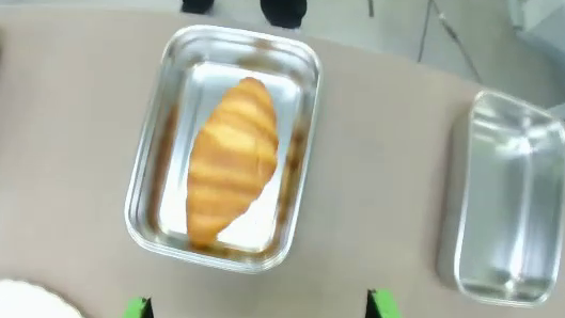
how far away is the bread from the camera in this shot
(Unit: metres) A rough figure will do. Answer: 0.29 meters.
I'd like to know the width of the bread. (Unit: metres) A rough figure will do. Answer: 0.07 meters.
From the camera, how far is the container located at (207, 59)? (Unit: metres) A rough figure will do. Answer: 0.33 meters.
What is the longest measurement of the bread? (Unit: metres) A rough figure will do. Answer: 0.13 meters.
